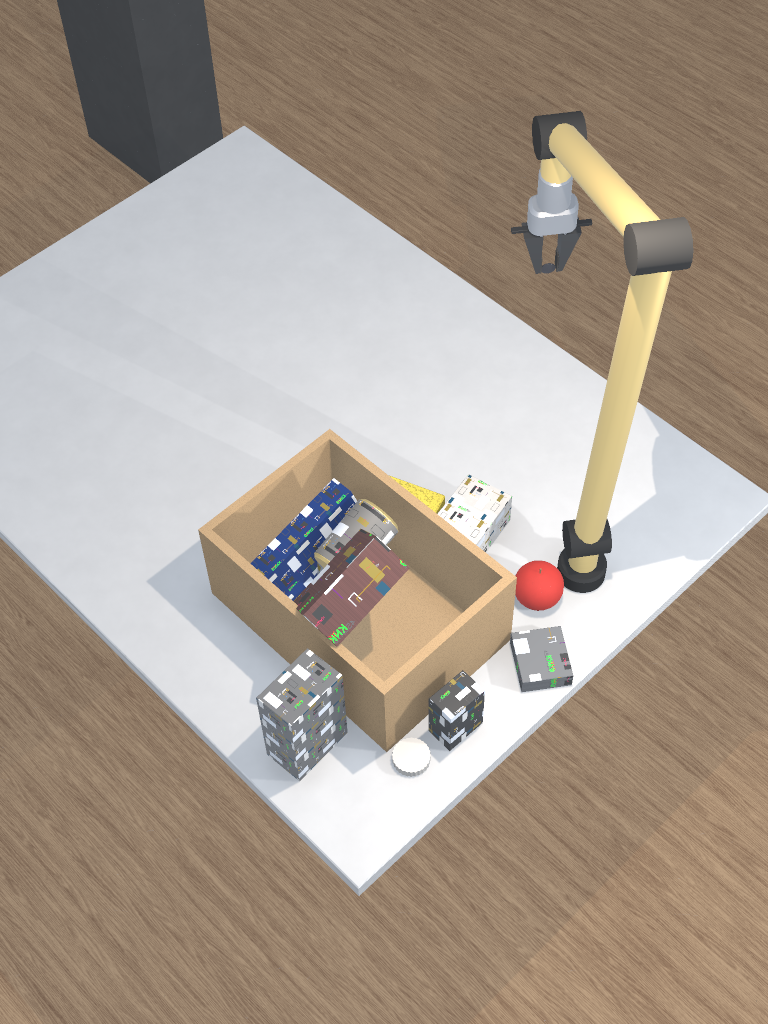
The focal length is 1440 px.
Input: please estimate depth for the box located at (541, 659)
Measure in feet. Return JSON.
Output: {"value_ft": 6.9}
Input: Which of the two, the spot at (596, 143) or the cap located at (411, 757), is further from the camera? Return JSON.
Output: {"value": "spot at (596, 143)"}
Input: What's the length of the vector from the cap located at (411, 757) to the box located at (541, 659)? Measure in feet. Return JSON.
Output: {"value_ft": 0.8}
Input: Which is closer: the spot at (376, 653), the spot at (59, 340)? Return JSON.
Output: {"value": "spot at (376, 653)"}
